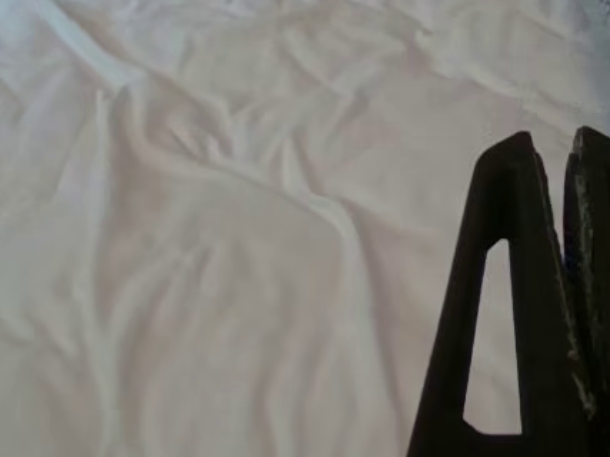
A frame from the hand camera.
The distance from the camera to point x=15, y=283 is 25.3 inches.
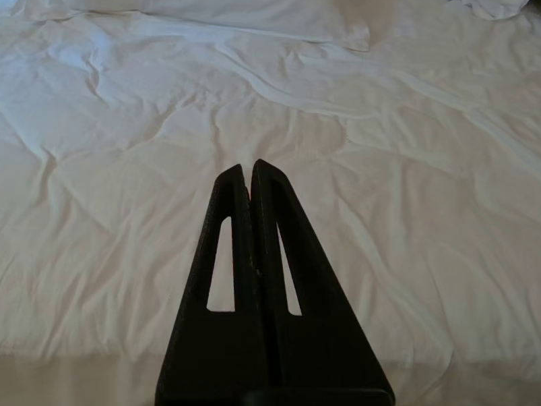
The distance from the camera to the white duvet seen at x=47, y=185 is 22.3 inches.
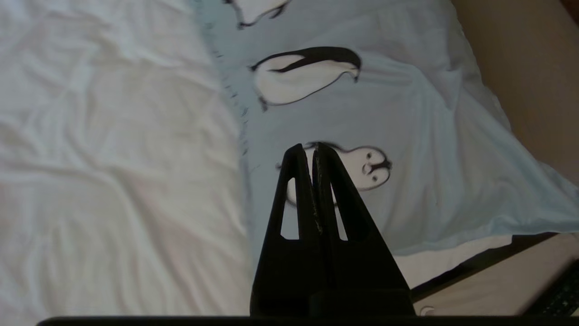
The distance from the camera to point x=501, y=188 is 12.0 inches.
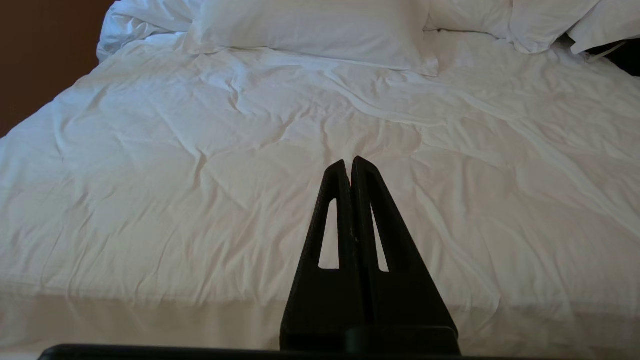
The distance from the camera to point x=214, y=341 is 19.8 inches.
